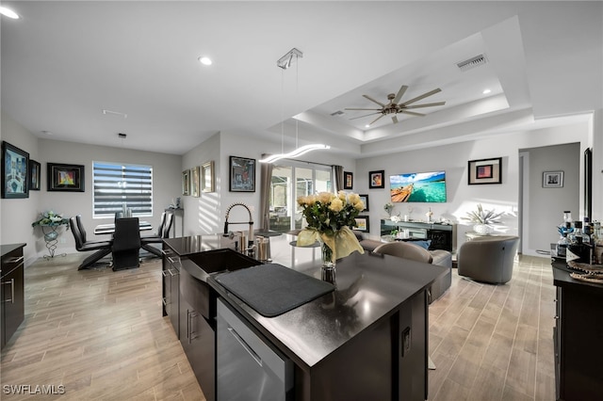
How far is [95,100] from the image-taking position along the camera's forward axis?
9.72ft

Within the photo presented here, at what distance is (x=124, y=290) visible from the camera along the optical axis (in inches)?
126

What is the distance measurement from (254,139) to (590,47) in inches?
173

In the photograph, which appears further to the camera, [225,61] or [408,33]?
[225,61]

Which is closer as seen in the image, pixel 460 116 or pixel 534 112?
pixel 534 112

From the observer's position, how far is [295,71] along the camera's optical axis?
2273 mm

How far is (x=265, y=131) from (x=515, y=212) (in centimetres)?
512

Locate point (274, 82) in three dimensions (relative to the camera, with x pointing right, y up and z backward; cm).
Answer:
(-30, 131, -250)

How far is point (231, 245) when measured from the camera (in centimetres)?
212

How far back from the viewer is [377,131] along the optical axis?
18.0 feet

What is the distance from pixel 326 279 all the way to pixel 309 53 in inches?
74.8

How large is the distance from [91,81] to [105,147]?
408cm

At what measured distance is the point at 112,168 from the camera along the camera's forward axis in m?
5.89

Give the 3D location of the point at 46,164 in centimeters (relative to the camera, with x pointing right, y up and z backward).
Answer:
(-559, 80, -495)

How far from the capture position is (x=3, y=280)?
1.85 m

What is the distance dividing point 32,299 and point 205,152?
3369 millimetres

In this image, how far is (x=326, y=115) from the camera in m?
4.58

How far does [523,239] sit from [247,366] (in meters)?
6.57

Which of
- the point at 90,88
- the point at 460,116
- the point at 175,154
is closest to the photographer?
the point at 90,88

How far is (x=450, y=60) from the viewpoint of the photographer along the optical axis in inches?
106

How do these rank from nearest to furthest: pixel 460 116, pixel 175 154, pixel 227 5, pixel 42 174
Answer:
1. pixel 227 5
2. pixel 460 116
3. pixel 42 174
4. pixel 175 154

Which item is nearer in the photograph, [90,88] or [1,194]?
[90,88]

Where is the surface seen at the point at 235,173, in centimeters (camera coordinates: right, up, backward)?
(-129, 52, -437)
